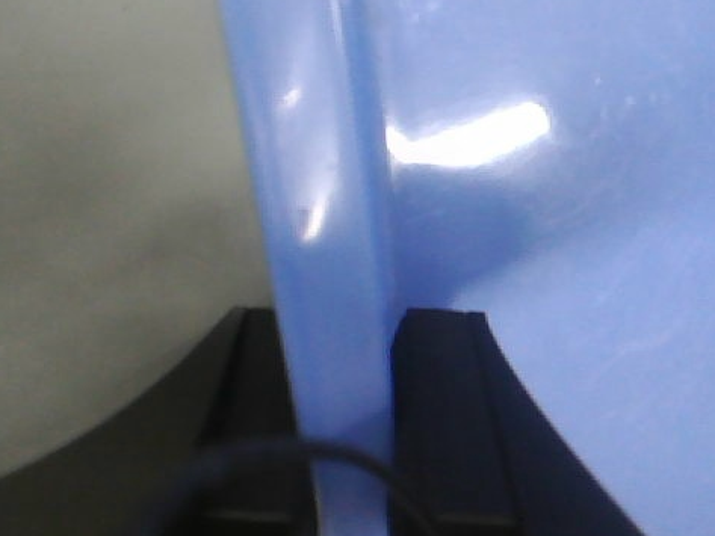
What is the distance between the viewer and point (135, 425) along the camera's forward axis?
80 mm

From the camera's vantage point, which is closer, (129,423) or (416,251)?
(129,423)

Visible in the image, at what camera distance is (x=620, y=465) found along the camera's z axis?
149mm

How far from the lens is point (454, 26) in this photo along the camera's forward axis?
0.116 m

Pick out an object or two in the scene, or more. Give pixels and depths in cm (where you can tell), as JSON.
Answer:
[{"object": "grey floor", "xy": [27, 101]}, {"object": "blue tray", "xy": [600, 177], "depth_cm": 12.7}, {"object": "thin dark cable", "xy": [330, 455]}]

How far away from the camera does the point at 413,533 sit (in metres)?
0.075

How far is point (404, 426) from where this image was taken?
84 mm

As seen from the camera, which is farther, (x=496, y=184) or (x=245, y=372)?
(x=496, y=184)

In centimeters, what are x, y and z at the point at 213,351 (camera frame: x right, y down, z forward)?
(-1.9, 1.1, 9.9)

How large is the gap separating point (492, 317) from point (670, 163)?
1.57 inches

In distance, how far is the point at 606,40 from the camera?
0.119 m

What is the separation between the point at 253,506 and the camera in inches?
2.93

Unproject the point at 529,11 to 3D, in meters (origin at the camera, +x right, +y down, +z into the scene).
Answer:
(0.027, -0.040, 0.116)

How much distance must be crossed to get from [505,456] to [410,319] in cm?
3.4

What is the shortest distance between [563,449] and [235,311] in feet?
0.170

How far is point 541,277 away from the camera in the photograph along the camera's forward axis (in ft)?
0.431
